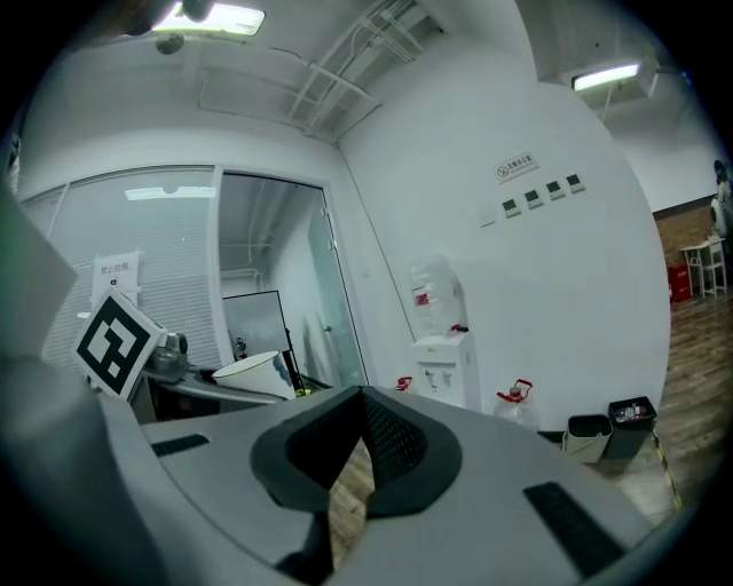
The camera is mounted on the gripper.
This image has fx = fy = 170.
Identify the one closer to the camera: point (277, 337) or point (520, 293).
point (520, 293)
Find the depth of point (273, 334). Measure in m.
2.1 meters
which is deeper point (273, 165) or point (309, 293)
point (309, 293)
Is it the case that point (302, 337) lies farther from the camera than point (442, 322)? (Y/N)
Y
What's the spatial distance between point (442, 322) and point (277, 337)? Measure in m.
2.1 meters
